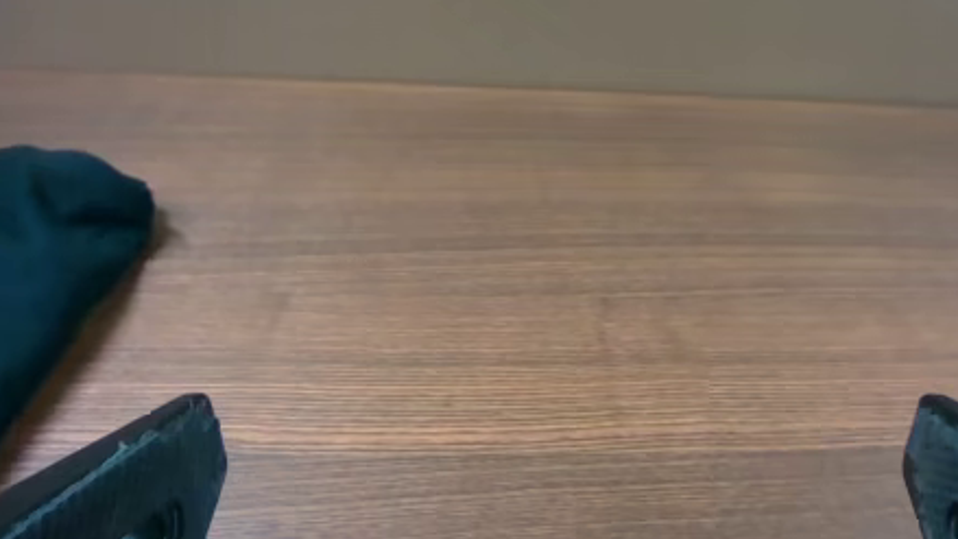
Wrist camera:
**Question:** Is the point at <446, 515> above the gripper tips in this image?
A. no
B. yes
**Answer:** A. no

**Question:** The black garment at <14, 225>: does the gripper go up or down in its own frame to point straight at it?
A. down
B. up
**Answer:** A. down

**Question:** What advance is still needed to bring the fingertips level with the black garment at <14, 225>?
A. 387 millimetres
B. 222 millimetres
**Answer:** B. 222 millimetres

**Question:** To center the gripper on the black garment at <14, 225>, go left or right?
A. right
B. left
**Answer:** B. left

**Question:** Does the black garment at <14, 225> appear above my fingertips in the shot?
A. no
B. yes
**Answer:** B. yes

